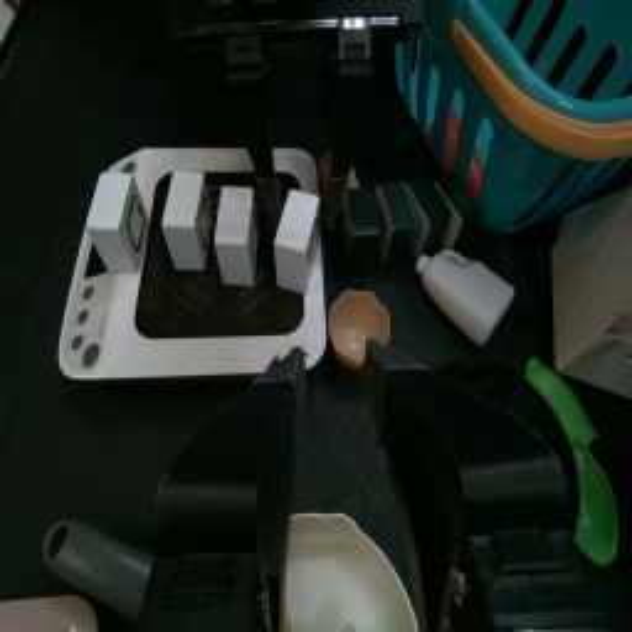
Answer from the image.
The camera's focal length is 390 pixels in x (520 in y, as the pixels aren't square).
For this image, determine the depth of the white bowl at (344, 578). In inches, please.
Its depth is about 8.6 in.
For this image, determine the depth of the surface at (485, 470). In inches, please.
Its depth is about 2.9 in.
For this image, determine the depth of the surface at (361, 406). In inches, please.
Its depth is about 10.9 in.
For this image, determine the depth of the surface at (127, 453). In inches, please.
Its depth is about 9.9 in.
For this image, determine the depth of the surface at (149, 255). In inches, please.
Its depth is about 10.8 in.
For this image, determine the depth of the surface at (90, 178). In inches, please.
Its depth is about 13.5 in.
